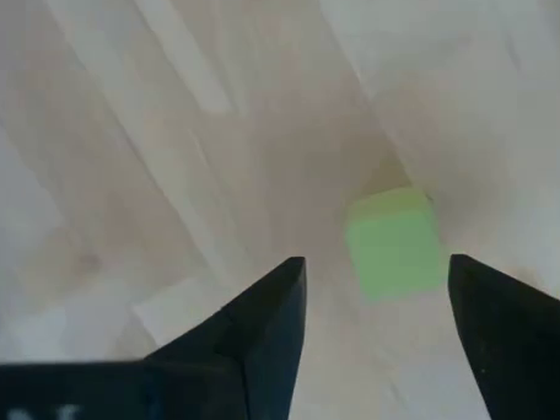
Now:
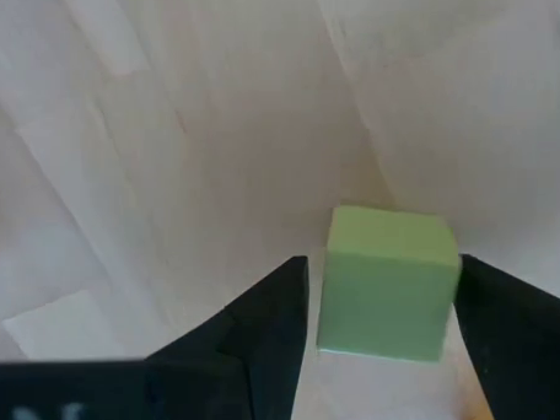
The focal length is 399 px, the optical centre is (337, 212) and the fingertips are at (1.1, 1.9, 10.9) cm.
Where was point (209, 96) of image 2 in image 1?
[272, 119]
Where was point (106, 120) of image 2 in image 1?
[202, 144]
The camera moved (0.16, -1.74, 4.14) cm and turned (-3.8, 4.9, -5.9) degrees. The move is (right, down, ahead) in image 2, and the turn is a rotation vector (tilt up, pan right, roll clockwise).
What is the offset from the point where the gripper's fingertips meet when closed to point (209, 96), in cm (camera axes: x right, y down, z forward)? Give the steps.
In image 1: (272, 119)
Lens distortion: small
With the camera's turn undone = (272, 119) rotated by (3.8, -4.9, 5.9) degrees = (247, 81)
Parallax in x = 247 - 209 = 38 px
Pixels from centre = 247 - 337 = -90 px
Depth = (focal length · move right - pixels from centre · move ahead) / parallax = (399 · 0.16 - (-90) · 4.14) / 38 = (63.84 - (-372.6)) / 38 = 436.44 / 38 = 11.5 cm
Right of the camera = (x - centre x) · depth / focal length = (209 - 337) · 11.5 / 399 = -3.7 cm
Down from the camera = (y - centre y) · depth / focal length = (96 - 212) · 11.5 / 399 = -3.3 cm
Offset = (right, down, depth) - fingertips = (-3.7, -3.3, 11.5) - (1.1, 1.9, 10.9) = (-4.8, -5.2, 0.6) cm
If I closed now, would that point be between the fingertips? no
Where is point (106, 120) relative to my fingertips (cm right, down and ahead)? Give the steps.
In image 1: (202, 144)
Lens distortion: small
With the camera's turn undone = (202, 144) rotated by (3.8, -4.9, 5.9) degrees = (170, 98)
Parallax in x = 170 - 106 = 64 px
Pixels from centre = 170 - 337 = -167 px
Depth = (focal length · move right - pixels from centre · move ahead) / parallax = (399 · 0.16 - (-167) · 4.14) / 64 = (63.84 - (-691.38)) / 64 = 755.22 / 64 = 11.8 cm
Right of the camera = (x - centre x) · depth / focal length = (106 - 337) · 11.8 / 399 = -6.8 cm
Down from the camera = (y - centre y) · depth / focal length = (120 - 212) · 11.8 / 399 = -2.7 cm
Offset = (right, down, depth) - fingertips = (-6.8, -2.7, 11.8) - (1.1, 1.9, 10.9) = (-7.9, -4.6, 0.9) cm
If I closed now, would that point be between the fingertips? no
